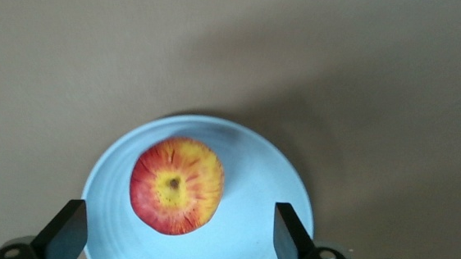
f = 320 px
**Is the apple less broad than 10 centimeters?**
Yes.

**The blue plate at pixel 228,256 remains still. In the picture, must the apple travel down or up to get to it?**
Down.

